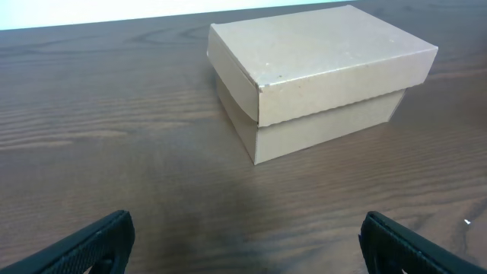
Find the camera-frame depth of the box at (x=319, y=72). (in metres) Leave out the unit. 0.207
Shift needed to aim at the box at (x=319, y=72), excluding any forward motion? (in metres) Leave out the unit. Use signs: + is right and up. (0.063, 0.030)
